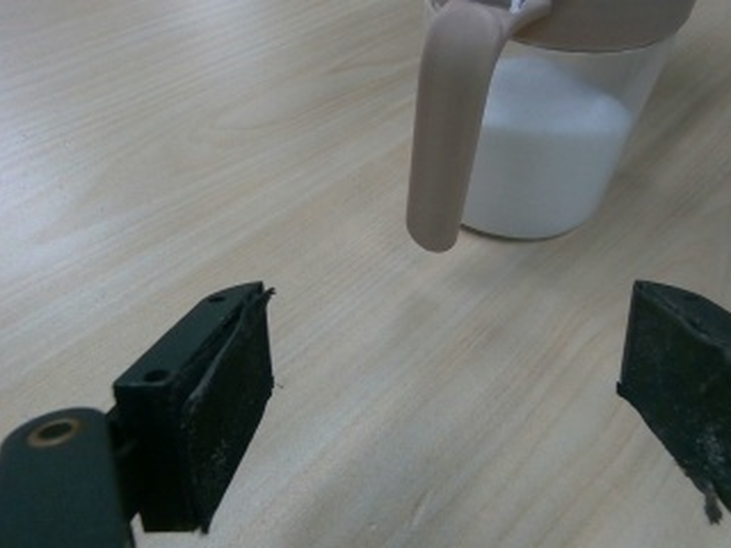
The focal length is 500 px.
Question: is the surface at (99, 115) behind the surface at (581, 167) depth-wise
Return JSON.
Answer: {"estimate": true}

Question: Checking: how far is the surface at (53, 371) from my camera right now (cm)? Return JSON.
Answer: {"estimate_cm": 15.4}

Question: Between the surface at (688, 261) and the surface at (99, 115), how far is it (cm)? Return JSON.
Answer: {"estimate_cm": 26.3}

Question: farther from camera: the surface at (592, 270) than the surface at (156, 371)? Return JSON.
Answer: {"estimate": true}

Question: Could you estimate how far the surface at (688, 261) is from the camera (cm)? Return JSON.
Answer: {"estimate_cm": 17.6}

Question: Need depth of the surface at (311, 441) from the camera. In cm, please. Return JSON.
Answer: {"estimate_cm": 13.6}

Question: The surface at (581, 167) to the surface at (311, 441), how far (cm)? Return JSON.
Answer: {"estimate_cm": 12.1}

